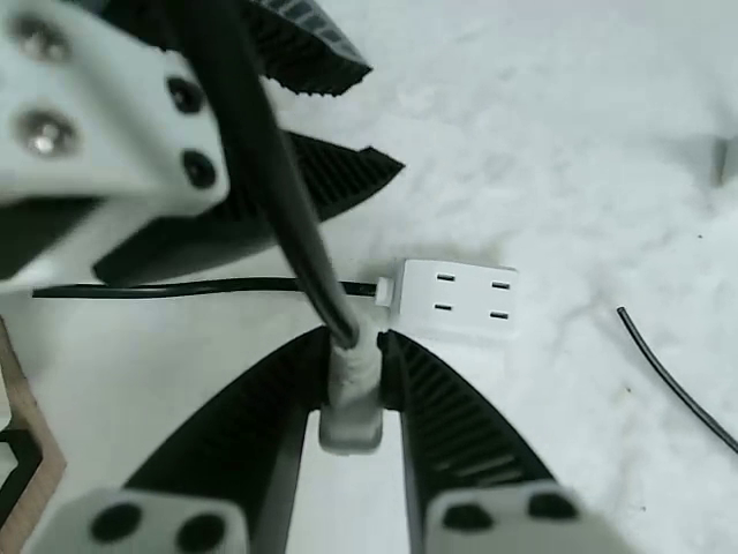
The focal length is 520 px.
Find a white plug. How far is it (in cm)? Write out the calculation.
Position in the image: (436, 299)
Endpoints: (377, 293), (513, 307)
Apparent size = sqrt((513 - 377)**2 + (307 - 293)**2) = 137 px
Physical size ~ 5.4 cm
Distance = focal length * physical size / apparent size = 520 * 5.4 / 137 = 20.5 cm
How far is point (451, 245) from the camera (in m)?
0.227
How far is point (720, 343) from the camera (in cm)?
22.1
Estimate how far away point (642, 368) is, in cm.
21.5
